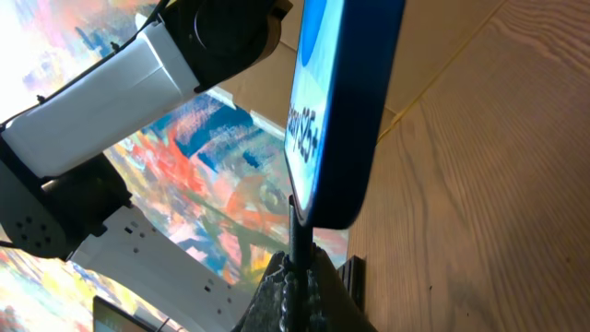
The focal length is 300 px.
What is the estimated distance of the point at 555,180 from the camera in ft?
0.910

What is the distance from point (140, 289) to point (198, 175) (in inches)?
29.06

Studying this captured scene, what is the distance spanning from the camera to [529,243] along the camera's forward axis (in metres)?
0.267

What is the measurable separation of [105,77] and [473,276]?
0.375 meters

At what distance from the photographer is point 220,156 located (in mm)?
941

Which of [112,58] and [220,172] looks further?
[220,172]

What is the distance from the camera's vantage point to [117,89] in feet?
0.699

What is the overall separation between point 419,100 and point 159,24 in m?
0.620

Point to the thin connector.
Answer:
[297, 231]

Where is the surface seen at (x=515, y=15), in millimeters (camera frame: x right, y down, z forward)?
(375, -250, 496)

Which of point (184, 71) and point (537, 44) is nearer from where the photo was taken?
point (184, 71)

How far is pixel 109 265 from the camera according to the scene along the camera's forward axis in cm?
28.0

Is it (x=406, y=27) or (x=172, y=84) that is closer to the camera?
(x=172, y=84)

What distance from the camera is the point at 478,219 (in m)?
0.336

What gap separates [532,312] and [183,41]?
13.02 inches

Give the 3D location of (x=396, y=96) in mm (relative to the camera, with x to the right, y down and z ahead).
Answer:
(248, -161, 707)

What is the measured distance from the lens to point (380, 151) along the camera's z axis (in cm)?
73.6

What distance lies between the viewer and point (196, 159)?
0.967 m
